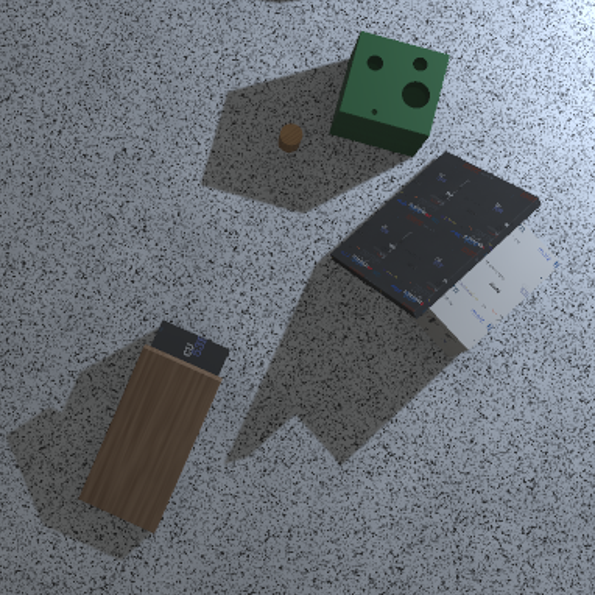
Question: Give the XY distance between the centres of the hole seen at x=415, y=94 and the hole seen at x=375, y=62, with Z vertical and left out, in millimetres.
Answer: 43

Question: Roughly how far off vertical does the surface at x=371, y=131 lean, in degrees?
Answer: 0

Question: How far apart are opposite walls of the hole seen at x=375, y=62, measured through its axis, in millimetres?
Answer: 14

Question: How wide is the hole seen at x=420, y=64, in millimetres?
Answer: 12

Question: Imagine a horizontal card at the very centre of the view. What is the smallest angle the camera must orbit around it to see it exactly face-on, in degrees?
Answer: 10

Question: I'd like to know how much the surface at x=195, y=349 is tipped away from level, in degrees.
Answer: 0

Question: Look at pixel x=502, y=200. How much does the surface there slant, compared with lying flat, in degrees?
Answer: 42

